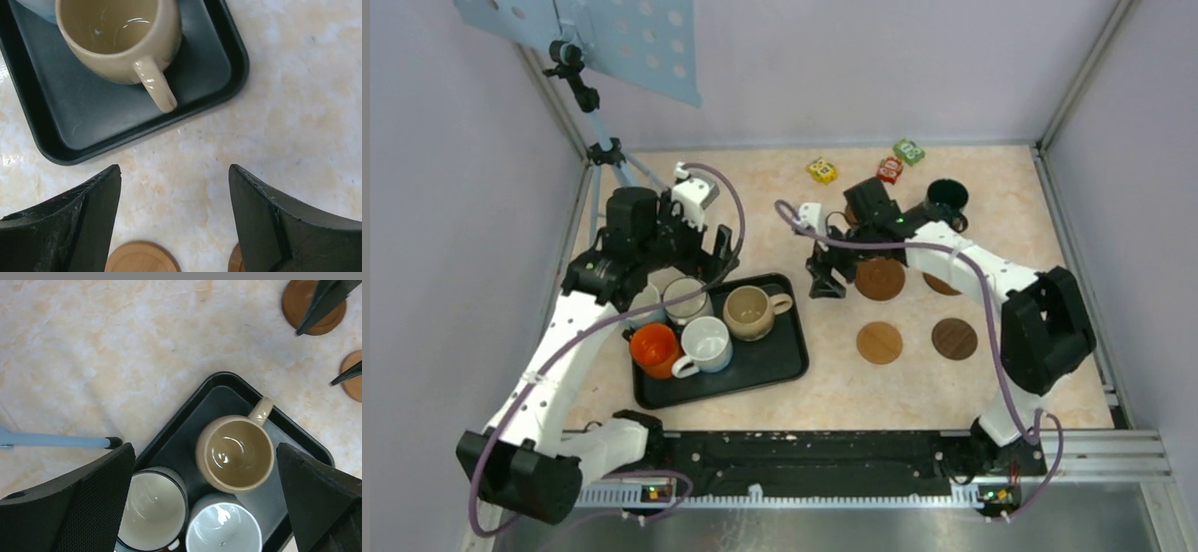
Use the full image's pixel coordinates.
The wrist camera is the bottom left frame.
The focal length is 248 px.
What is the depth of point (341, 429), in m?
0.396
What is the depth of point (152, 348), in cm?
39.6
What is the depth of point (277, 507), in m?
0.375
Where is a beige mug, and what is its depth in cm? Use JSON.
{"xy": [235, 453], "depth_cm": 33.7}
